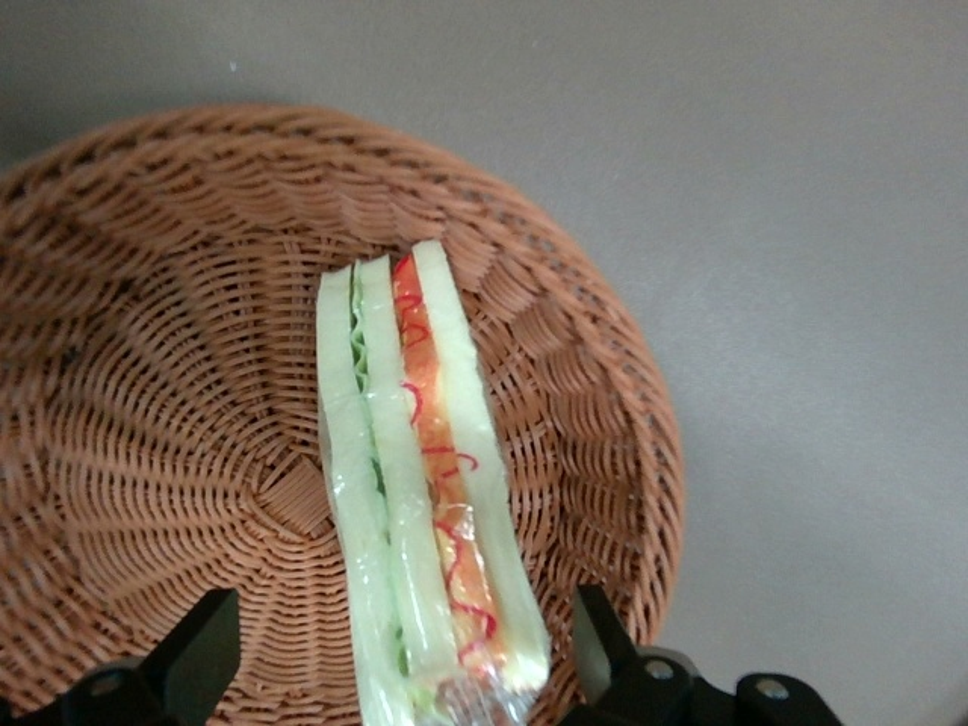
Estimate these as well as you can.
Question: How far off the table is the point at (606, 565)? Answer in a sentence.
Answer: Relative to the table, the height of the point at (606, 565) is 1.6 inches.

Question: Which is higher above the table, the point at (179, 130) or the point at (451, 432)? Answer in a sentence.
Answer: The one that's higher is the point at (451, 432).

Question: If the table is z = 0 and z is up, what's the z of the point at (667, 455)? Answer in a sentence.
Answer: The point at (667, 455) is 2.2 inches above the table.

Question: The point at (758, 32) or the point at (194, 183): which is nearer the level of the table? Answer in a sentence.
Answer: The one that's lower is the point at (758, 32).

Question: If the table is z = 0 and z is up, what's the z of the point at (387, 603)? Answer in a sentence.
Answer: Relative to the table, the height of the point at (387, 603) is 4.6 inches.

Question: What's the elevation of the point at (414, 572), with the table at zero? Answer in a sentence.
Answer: Relative to the table, the height of the point at (414, 572) is 4.5 inches.

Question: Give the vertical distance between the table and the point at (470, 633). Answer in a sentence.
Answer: Relative to the table, the height of the point at (470, 633) is 4.9 inches.

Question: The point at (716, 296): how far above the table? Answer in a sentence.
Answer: Measured up from the table, the point at (716, 296) is at 0.0 inches.

